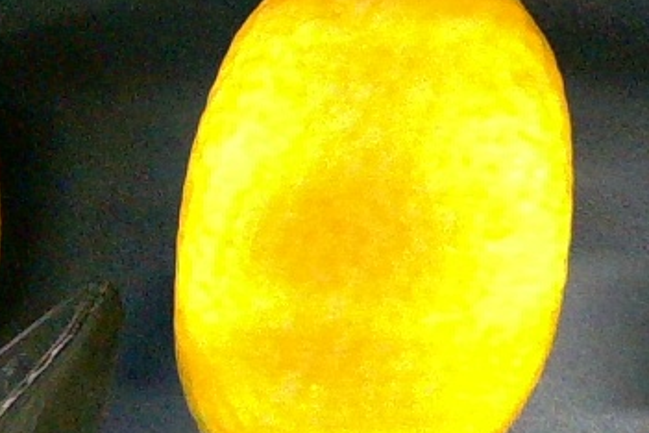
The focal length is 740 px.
Q1. Distance from the end of the fingers to the lemon, please. (Unit: mm) A rough figure will do. Digits only.
A1. 25

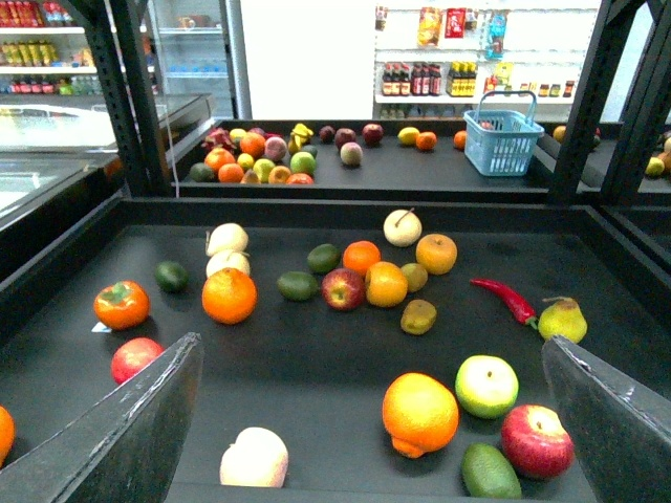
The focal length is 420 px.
Q2. Distance from the end of the fingers to the knobbly orange fruit, please. (Unit: mm) A rough figure will do. Digits only.
A2. 446

